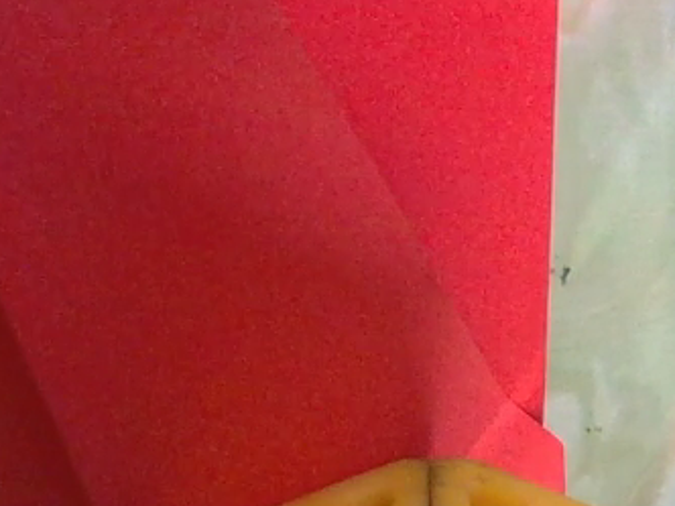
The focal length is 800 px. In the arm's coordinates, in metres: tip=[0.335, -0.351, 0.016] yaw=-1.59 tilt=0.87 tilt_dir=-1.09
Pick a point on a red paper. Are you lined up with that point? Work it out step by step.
Red paper: at (242, 336)
Where the gripper would land if lowered straight down: (430, 448)
Offset right in the image: about -0.026 m
Offset up in the image: about 0.020 m
Image right, in the arm's axes = (cos(yaw), sin(yaw)) = (cos(-1.59), sin(-1.59)) = (-0.019, -1.000)
Image up, in the arm's axes = (-sin(yaw), cos(yaw)) = (1.000, -0.019)
Move = offset right * image right + offset up * image up = -0.026 * (-0.019, -1.000) + 0.020 * (1.000, -0.019) = (0.020, 0.026) m
Goal = tip + move = (0.335, -0.351) + (0.020, 0.026) = (0.355, -0.325) m
Distance to move = sqrt(0.020^2 + 0.026^2) = 0.033 m
Lined up (within 0.02 m)? 0.033 >= 0.02, so no
